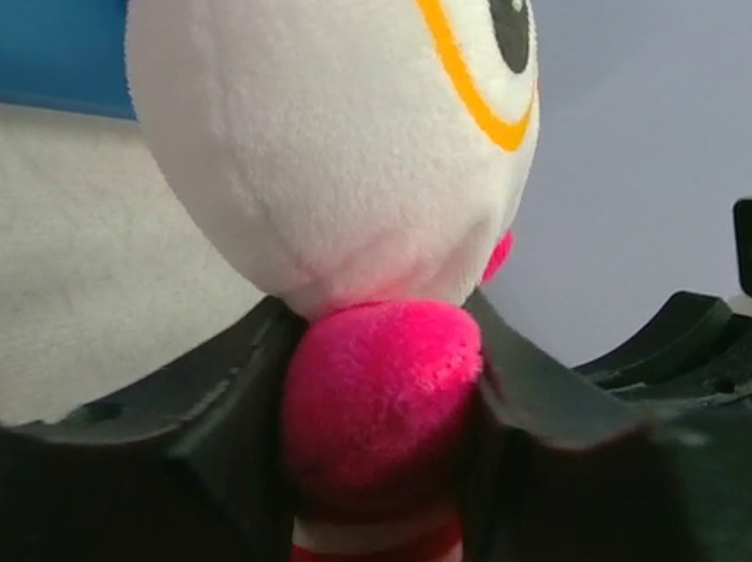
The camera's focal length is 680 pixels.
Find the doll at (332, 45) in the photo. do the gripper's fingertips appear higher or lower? Lower.
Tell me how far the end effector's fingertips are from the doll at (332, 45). Approximately 2.8 inches.
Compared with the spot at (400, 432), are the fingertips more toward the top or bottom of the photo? Top.
